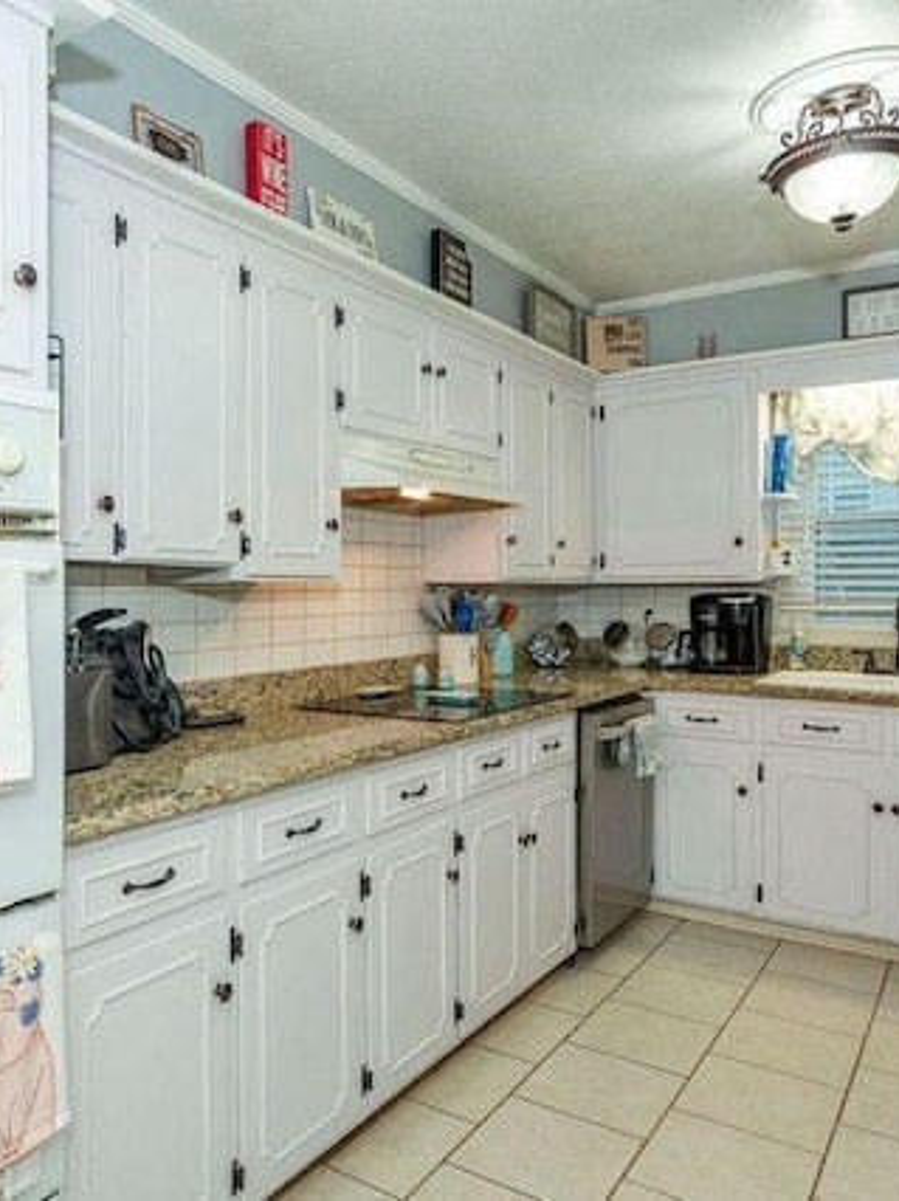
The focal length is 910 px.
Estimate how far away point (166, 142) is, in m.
2.217
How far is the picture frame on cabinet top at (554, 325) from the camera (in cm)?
390.2
